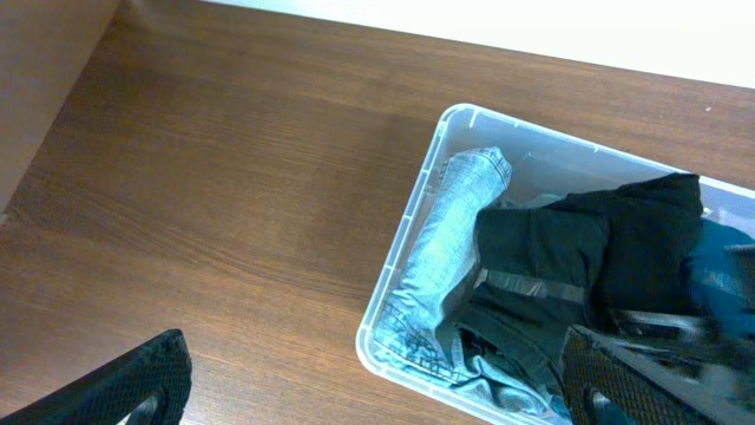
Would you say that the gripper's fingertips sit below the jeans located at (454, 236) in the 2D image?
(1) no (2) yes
2
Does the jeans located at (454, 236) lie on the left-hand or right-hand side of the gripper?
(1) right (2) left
1
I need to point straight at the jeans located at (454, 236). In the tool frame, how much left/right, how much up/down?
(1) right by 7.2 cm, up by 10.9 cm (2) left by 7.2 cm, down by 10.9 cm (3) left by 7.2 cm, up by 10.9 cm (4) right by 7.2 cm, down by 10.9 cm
4
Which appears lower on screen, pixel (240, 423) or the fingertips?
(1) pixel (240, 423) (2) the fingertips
1
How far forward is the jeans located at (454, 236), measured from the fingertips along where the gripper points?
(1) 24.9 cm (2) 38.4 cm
1
